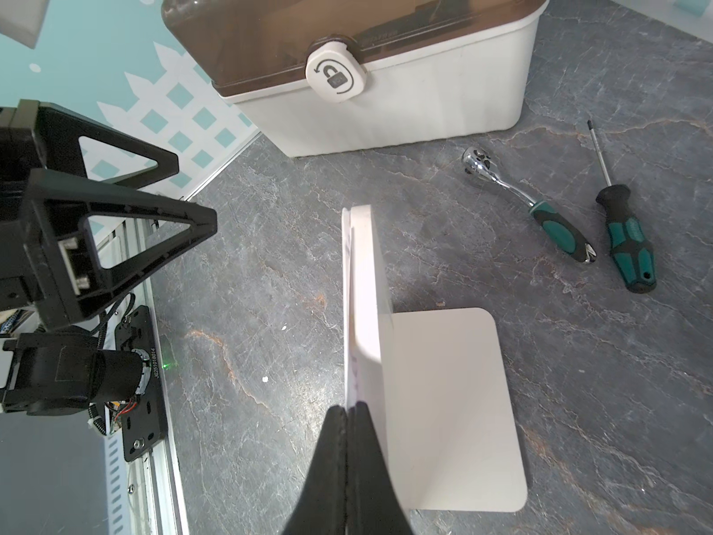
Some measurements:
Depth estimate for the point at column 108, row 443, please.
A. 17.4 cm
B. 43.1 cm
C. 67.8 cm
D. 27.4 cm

B. 43.1 cm

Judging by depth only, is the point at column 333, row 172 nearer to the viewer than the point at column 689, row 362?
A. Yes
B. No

B. No

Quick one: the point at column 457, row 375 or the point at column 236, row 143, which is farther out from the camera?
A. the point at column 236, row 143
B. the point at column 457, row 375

A. the point at column 236, row 143

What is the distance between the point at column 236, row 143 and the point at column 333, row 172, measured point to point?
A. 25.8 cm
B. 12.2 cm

A. 25.8 cm

